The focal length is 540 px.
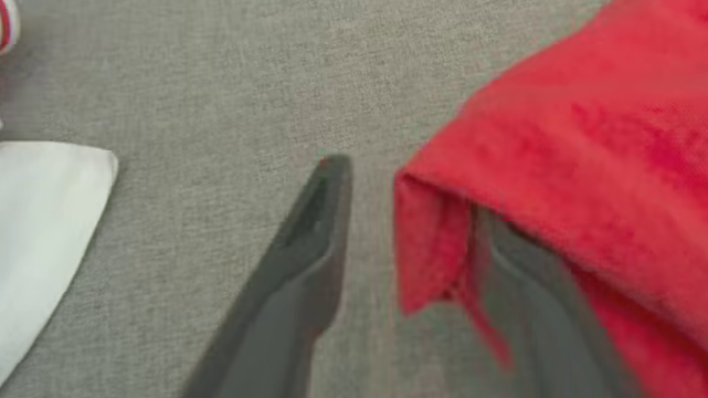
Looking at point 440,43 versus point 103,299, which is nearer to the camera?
point 103,299

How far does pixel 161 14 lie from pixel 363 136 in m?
0.113

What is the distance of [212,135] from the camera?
0.206 m

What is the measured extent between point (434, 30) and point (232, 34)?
8.5 centimetres

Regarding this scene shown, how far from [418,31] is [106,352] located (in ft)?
0.524

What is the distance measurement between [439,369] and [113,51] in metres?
0.182

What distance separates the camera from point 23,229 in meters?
0.189

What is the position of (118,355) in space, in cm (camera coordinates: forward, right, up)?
(17.8, -7.2, -4.8)

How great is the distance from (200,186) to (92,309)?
0.052 metres

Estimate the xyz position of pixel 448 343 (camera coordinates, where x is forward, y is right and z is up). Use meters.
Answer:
(0.167, 0.029, -0.043)

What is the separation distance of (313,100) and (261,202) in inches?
1.77

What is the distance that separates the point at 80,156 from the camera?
0.657ft

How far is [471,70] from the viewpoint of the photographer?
205 millimetres

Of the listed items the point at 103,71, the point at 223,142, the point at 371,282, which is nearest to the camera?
the point at 371,282

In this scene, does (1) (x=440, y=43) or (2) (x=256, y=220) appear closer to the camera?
(2) (x=256, y=220)

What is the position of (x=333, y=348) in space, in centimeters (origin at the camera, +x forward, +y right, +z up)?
(17.0, -0.6, -4.5)

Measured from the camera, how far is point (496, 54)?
0.207 meters

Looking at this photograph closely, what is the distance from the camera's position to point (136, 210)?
19.7 cm

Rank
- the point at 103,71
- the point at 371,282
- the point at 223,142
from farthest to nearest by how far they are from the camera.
the point at 103,71 → the point at 223,142 → the point at 371,282

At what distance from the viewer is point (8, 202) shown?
19.4cm

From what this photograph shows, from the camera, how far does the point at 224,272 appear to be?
0.184 meters

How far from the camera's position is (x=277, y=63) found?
0.217 metres

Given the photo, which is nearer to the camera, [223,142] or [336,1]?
[223,142]
